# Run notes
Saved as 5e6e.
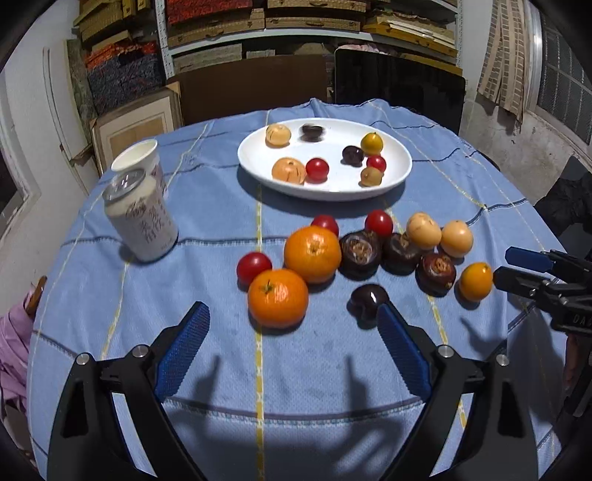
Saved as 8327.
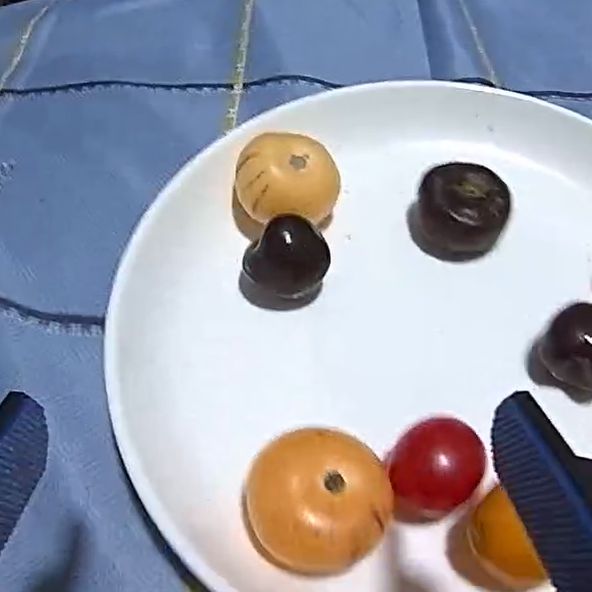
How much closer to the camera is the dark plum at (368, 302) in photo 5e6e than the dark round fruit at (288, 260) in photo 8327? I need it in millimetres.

57 mm.

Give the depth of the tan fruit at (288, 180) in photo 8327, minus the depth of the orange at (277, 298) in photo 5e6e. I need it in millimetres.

85 mm.

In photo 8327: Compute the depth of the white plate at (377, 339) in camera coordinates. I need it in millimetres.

Roughly 226 mm.

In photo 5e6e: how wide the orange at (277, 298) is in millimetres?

Roughly 43 mm.

